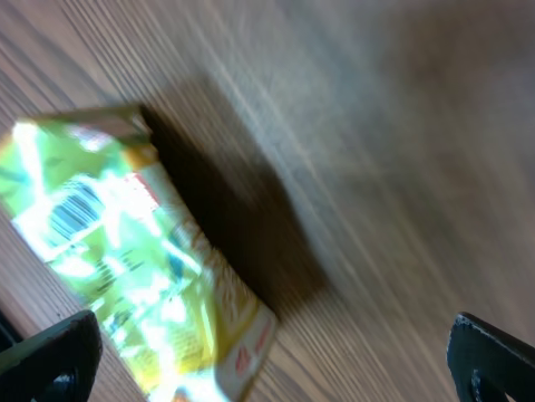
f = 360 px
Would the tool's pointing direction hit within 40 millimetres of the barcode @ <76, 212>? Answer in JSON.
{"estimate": false}
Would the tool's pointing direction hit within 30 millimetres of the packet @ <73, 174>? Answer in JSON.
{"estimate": false}
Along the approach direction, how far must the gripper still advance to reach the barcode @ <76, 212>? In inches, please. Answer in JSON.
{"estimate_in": 1.7}
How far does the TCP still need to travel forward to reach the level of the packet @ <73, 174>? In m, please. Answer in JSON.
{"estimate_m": 0.044}
